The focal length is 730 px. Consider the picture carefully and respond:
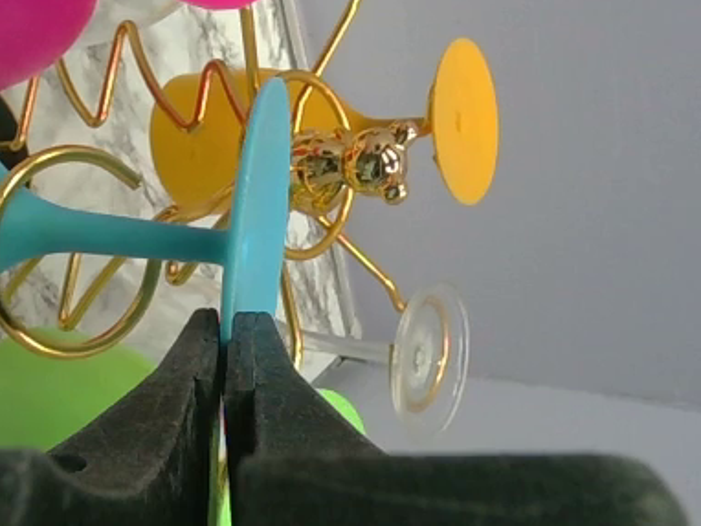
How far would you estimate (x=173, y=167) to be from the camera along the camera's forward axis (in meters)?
0.384

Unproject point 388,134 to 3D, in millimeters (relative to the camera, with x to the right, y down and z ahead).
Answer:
(11, -41, 232)

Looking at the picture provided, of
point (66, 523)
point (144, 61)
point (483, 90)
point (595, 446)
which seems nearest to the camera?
point (66, 523)

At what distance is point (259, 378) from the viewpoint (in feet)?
0.336

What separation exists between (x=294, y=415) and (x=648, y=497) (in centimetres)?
5.9

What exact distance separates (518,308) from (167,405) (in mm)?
706

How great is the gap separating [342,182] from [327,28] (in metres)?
0.546

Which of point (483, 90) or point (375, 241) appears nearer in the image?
point (483, 90)

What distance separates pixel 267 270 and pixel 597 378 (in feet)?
2.145

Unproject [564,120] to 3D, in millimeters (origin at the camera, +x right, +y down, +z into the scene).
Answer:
(190, -129, 669)

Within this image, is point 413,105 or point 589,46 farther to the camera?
point 413,105

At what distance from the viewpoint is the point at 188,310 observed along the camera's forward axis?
2.029 feet

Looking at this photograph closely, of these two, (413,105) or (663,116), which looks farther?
(413,105)

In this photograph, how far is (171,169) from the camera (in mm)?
385

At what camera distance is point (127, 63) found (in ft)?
1.791

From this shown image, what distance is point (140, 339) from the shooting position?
573 millimetres

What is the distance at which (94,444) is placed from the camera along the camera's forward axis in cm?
7.8

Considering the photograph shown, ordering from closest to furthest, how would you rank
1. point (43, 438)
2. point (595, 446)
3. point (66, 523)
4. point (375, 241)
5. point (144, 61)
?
point (66, 523) → point (43, 438) → point (144, 61) → point (595, 446) → point (375, 241)

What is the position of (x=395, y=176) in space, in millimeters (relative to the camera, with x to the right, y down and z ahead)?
(14, -27, 229)

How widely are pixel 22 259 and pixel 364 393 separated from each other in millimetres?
710

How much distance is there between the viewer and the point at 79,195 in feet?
1.685

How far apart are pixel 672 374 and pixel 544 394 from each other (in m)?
0.124

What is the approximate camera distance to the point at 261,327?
0.129 meters
